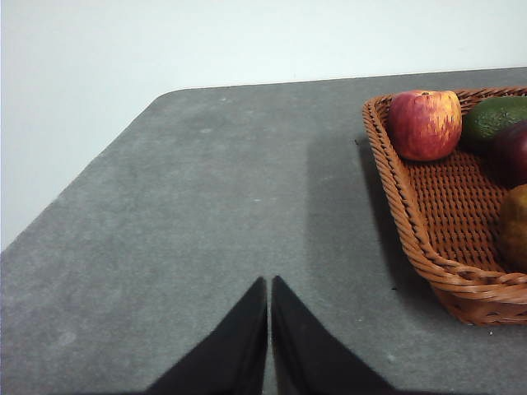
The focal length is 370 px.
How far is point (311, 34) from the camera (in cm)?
66.2
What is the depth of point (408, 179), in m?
0.361
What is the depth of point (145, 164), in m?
0.473
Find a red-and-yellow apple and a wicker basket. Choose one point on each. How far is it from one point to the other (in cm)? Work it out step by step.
Red-and-yellow apple: at (423, 117), depth ≈ 35.4 cm
Wicker basket: at (443, 201), depth ≈ 33.2 cm
Difference across the image ≈ 7.9 cm
Depth difference = 35.4 − 33.2 = 2.2 cm
Distance = √(difference across the image² + depth difference²) = √(7.9² + 2.2²) = 8.2 cm
